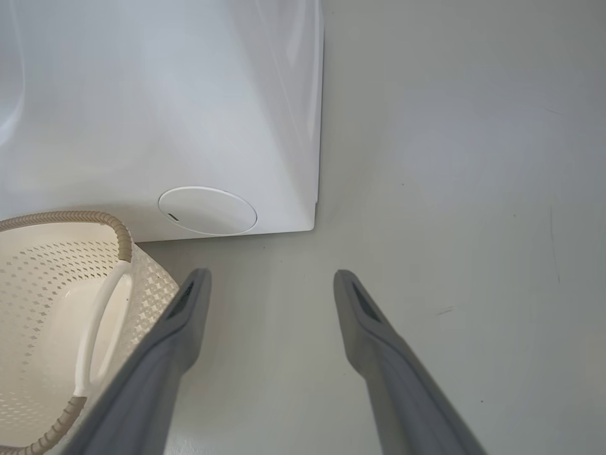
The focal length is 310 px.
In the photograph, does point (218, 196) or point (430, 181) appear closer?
point (218, 196)

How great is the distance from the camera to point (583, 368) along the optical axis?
9.84 inches

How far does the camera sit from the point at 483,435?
24.2 cm

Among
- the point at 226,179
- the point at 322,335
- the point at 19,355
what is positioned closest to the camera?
the point at 226,179

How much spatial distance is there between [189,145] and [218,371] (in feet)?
0.737

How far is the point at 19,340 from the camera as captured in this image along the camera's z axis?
36.2 cm

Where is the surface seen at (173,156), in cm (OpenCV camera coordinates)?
(-10.3, -5.7, 23.6)

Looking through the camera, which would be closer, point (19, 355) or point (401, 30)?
point (19, 355)

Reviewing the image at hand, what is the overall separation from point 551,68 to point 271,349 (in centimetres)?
46.8

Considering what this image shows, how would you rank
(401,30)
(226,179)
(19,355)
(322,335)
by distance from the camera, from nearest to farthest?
(226,179) < (322,335) < (19,355) < (401,30)

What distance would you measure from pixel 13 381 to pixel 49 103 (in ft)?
1.222

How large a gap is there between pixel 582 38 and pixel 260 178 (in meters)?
0.466

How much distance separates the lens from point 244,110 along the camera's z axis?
0.644 ft

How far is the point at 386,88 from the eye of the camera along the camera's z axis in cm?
45.0

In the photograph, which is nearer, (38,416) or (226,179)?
(226,179)

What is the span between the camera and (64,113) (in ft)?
0.642

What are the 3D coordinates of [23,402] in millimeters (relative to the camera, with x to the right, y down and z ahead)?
(-334, 212, 321)

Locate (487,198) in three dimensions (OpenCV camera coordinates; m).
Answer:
(0.186, -0.029, 0.335)

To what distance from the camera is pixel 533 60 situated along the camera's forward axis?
41.5 cm

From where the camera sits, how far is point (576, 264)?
0.287 meters

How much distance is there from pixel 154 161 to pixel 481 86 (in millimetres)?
405

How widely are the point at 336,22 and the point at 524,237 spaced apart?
47.4 cm

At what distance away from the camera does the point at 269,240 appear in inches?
14.46
